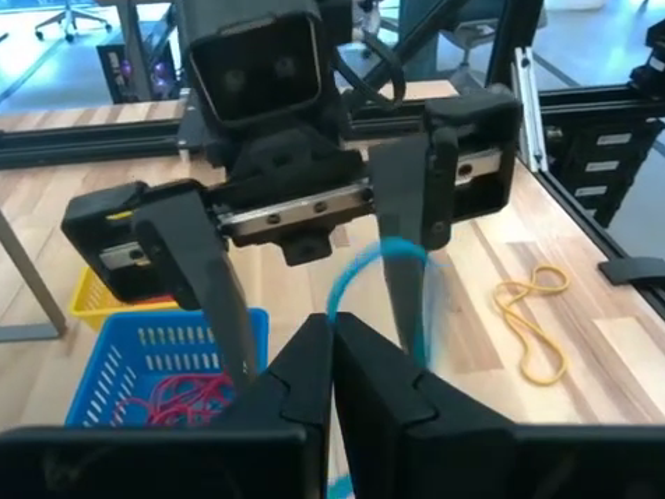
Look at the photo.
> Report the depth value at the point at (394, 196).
16.0 cm.
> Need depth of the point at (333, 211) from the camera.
19.1 cm.
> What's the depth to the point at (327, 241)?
20.8 cm.
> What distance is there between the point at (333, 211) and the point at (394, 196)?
3.8 cm.
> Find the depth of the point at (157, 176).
54.8 cm.
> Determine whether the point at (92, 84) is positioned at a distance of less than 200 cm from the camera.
Nope.
